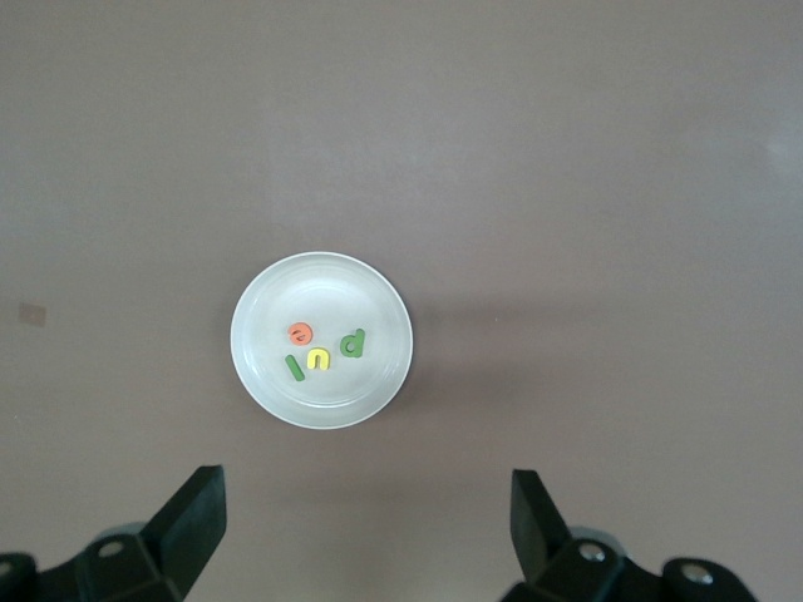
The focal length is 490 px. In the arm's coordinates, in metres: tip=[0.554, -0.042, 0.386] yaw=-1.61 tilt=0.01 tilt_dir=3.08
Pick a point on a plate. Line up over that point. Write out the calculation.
Plate: pixel (321, 329)
Spot straight below the gripper: (391, 313)
Offset right in the picture ≈ -0.079 m
Offset up in the picture ≈ -0.018 m
Picture right, in the arm's axes = (cos(yaw), sin(yaw)) = (cos(-1.61), sin(-1.61)) = (-0.039, -0.999)
Picture up, in the arm's axes = (-sin(yaw), cos(yaw)) = (0.999, -0.039)
Move = offset right · picture right + offset up · picture up = -0.079 · (-0.039, -0.999) + (-0.018) · (0.999, -0.039) = (-0.015, 0.080) m
Target = tip + move = (0.554, -0.042) + (-0.015, 0.080) = (0.539, 0.038) m
Length of the move = √((-0.015)² + 0.080²) = 0.081 m
Lined up before moving (within 0.02 m)? 0.081 ≥ 0.02, so no
